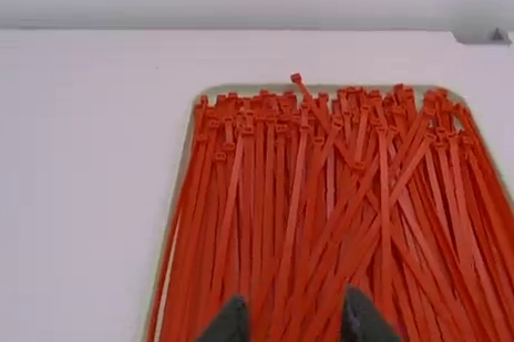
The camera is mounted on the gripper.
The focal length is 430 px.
In this image, is the tray located at (198, 101) less than 80 centimeters from the tips of the fingers?
[A] Yes [B] No

A

